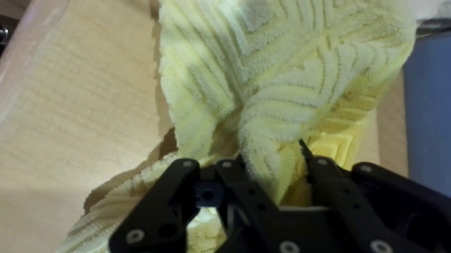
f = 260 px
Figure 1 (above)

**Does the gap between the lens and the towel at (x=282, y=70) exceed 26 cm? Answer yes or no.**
No

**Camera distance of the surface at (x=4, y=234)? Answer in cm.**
18.4 cm

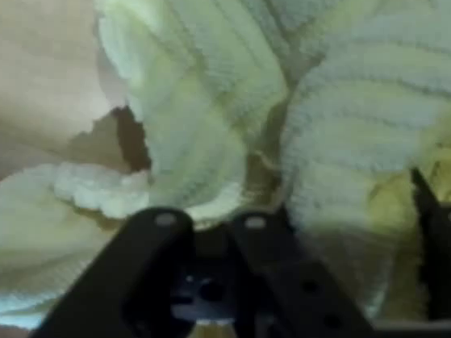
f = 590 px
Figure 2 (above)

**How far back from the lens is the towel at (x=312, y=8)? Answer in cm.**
13.8 cm

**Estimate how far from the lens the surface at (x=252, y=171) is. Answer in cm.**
15.2 cm

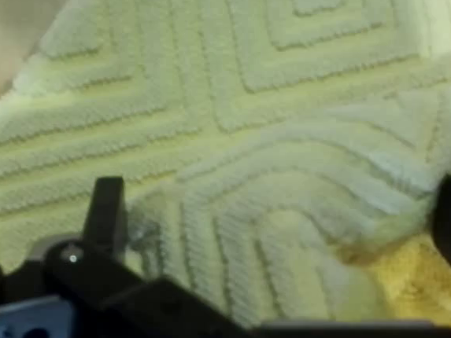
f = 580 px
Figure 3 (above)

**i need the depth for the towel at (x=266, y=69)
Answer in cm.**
16.9 cm

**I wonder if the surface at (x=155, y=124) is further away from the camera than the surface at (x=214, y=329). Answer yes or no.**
Yes

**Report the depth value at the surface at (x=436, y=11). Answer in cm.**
17.4 cm

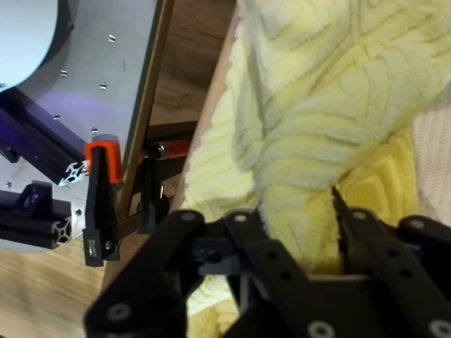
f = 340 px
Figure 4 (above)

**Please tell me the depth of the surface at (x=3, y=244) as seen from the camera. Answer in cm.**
36.2 cm

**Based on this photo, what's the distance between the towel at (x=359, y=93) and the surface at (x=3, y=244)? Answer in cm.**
37.7 cm

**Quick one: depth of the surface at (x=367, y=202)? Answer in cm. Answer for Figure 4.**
15.2 cm

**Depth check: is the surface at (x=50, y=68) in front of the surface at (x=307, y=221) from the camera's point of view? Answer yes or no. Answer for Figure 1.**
No

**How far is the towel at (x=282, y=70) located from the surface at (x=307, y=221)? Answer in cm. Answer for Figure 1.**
8.3 cm

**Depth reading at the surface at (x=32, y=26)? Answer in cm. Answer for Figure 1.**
16.0 cm

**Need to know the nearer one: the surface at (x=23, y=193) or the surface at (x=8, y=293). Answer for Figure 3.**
The surface at (x=8, y=293)

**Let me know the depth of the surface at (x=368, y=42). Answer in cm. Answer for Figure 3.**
17.2 cm

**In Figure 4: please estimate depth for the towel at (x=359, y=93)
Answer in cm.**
13.1 cm

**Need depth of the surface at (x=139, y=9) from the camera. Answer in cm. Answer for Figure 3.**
17.0 cm

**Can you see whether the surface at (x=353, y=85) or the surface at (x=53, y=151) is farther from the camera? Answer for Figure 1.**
The surface at (x=53, y=151)

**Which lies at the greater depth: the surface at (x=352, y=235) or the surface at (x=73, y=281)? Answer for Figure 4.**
The surface at (x=73, y=281)

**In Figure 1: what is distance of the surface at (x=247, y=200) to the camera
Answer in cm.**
9.0 cm

